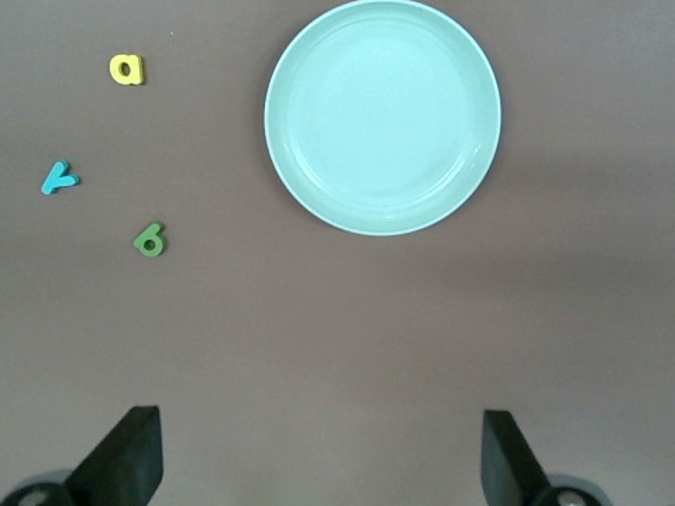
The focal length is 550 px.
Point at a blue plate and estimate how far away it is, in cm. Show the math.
Location: (382, 100)
Edges: (265, 116), (499, 116)
Apparent size = 499 − 265 = 234 px
True size ≈ 19.6 cm
Distance = focal length × true size / apparent size = 550 × 19.6 / 234 = 46.1 cm
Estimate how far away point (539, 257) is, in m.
0.521
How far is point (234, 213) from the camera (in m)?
0.508
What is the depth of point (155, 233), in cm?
50.8
